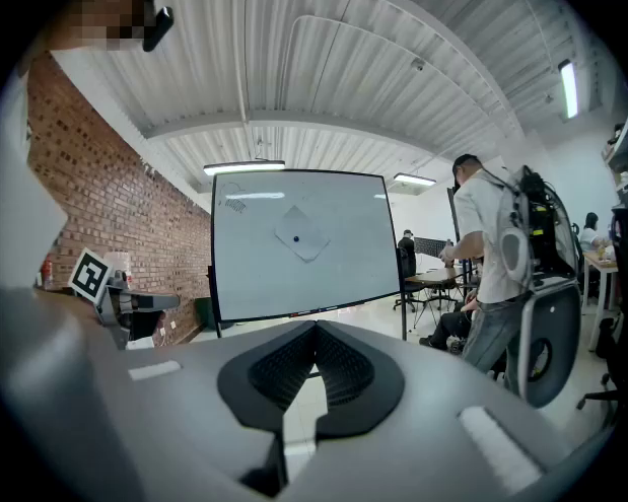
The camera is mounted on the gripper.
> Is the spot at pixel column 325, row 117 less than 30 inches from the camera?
No.
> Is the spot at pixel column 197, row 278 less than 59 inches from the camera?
No.
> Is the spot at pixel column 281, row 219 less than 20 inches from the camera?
No.
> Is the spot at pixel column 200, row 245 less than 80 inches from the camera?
No.
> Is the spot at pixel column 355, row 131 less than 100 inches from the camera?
Yes.
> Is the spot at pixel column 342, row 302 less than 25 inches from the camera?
No.
